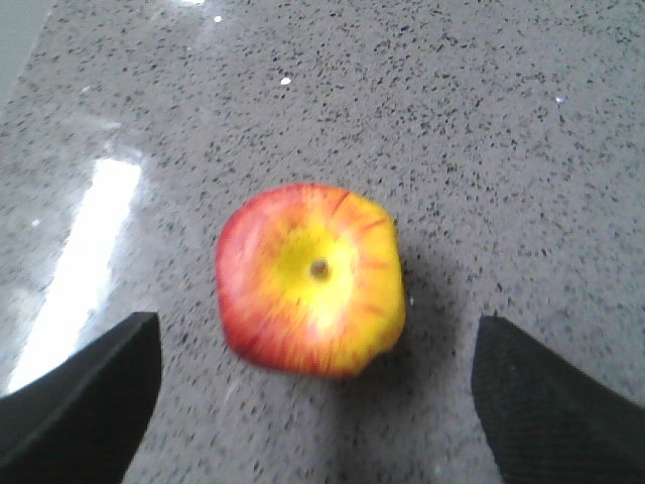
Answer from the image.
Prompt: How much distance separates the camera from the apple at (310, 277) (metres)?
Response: 0.16

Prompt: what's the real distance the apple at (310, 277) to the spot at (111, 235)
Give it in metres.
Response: 0.11

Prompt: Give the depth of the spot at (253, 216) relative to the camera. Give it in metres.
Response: 0.16

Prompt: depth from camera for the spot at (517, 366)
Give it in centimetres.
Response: 10

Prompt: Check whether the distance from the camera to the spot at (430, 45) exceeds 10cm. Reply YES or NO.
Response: YES

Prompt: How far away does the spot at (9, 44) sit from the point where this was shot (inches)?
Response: 10

